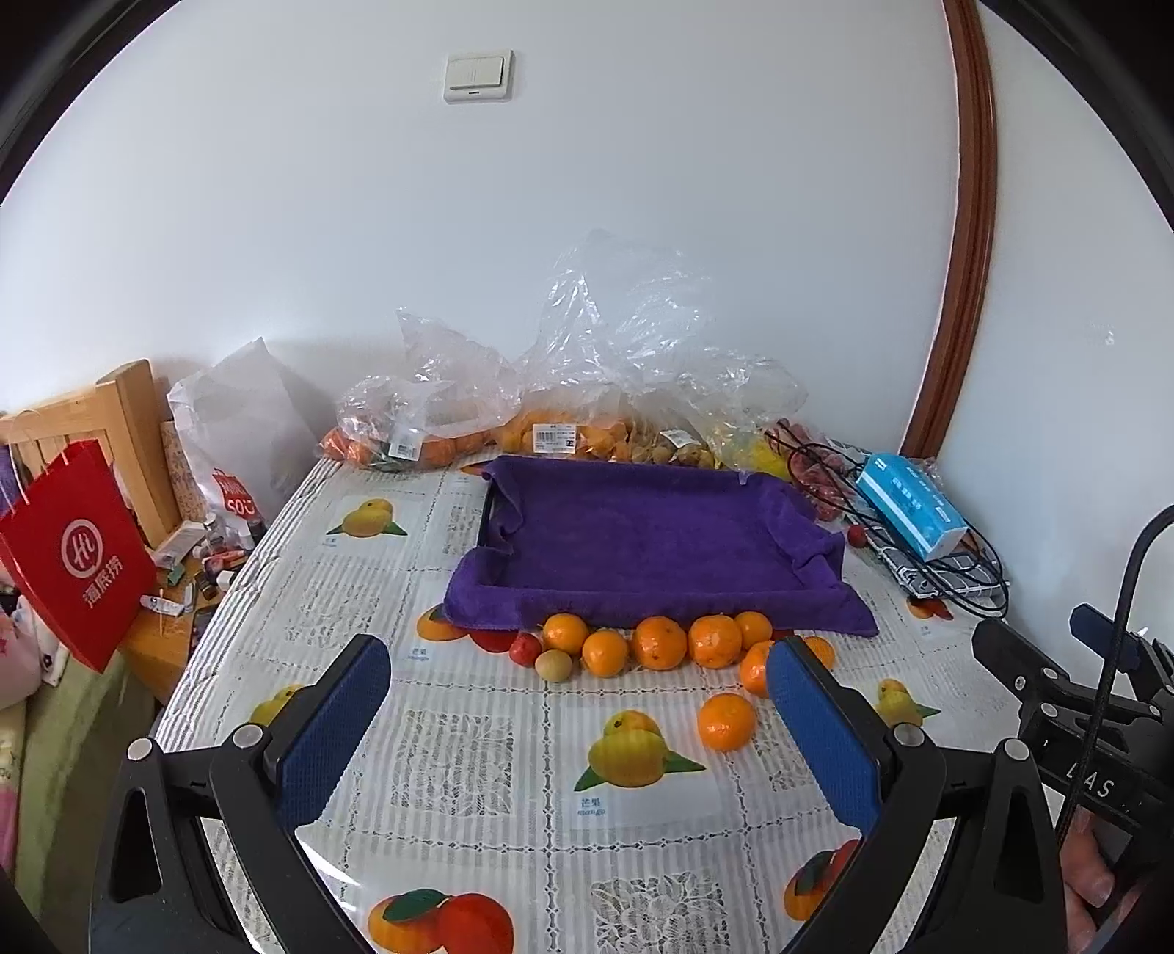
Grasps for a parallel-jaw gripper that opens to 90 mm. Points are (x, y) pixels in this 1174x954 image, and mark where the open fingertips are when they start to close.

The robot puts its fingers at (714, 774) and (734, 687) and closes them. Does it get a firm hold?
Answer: Yes

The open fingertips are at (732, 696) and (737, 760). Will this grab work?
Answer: Yes

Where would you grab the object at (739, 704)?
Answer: [[688, 704], [759, 751]]

